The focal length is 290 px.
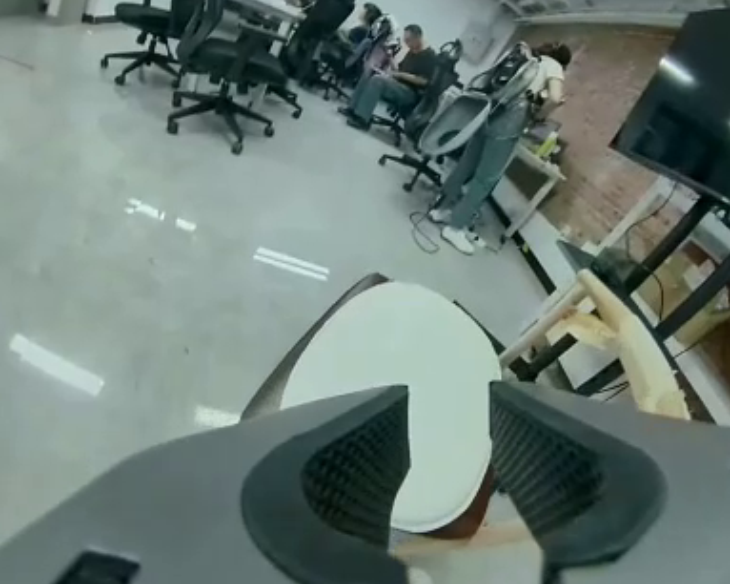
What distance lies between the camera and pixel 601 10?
1.528 m

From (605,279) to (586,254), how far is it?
143 millimetres

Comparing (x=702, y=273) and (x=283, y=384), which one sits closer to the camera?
(x=283, y=384)

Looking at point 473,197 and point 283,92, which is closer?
point 473,197

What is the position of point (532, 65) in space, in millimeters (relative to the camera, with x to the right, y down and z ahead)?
(765, -1127, 987)

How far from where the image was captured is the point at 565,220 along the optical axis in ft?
6.042

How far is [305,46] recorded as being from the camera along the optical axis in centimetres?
163.8

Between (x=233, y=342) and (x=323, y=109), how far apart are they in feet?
8.370

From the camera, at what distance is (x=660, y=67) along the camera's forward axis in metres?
0.474

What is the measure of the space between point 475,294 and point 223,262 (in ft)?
3.816

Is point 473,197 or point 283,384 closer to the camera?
point 283,384

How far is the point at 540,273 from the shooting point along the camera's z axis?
6.457 ft

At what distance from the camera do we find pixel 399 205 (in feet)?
5.881

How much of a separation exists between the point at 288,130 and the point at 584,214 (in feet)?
7.438

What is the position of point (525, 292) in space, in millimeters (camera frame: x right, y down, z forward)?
(1051, 28, 1711)

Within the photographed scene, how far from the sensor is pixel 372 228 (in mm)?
1477

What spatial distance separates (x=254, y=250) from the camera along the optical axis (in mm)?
1041

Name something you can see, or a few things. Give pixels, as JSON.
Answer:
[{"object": "cushion", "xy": [399, 355]}]
